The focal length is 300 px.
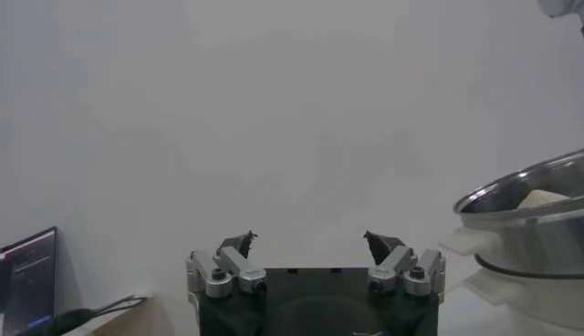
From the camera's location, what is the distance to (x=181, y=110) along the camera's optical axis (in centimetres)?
72.3

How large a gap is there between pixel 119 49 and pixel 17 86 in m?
0.290

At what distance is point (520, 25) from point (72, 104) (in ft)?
3.694

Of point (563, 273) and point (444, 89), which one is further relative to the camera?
point (444, 89)

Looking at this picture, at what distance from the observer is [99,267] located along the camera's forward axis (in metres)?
0.730

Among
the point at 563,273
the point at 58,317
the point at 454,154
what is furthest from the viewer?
the point at 454,154

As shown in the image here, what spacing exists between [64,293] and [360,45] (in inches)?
37.44

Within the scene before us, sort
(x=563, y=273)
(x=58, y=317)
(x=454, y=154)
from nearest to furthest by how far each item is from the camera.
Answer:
(x=563, y=273)
(x=58, y=317)
(x=454, y=154)

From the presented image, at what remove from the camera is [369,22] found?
714 mm

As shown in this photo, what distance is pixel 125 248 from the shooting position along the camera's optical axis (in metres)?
0.725

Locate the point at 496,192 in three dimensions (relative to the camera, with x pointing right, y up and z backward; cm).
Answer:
(32.5, -3.7, -47.6)

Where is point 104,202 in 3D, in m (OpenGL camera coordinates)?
(-0.466, -0.081, -0.734)

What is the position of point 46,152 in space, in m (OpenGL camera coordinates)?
(-0.627, 0.041, -0.755)

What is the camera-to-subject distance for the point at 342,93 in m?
0.711

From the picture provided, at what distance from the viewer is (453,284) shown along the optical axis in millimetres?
693

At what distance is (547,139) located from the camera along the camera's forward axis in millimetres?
707

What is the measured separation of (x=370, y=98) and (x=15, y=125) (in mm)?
900

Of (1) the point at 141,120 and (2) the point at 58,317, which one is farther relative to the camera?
(1) the point at 141,120

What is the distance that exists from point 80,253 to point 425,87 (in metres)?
0.938

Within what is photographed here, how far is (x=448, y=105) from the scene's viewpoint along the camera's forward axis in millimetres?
716

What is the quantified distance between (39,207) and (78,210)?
10.8 cm

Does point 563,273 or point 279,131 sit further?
point 279,131

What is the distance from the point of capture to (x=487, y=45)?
0.720 m
